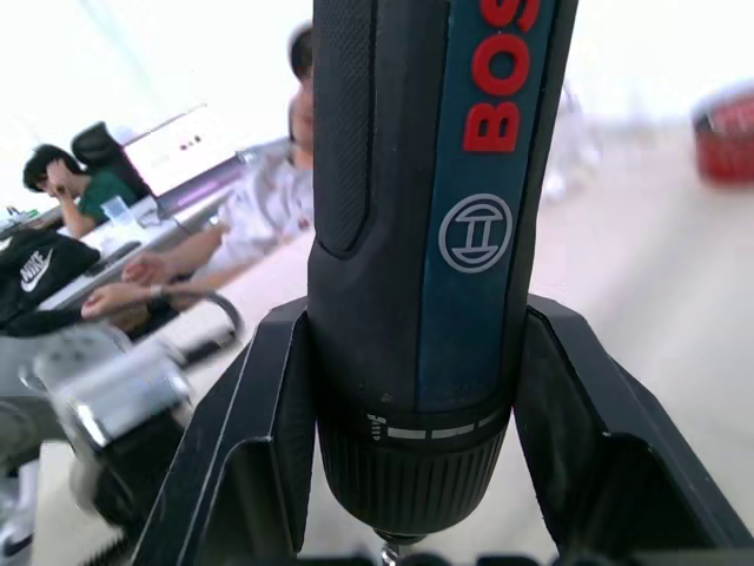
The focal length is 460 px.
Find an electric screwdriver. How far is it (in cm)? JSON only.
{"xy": [438, 91], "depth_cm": 5.8}
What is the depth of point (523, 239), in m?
0.068
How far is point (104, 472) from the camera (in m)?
0.196
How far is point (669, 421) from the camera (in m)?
0.062
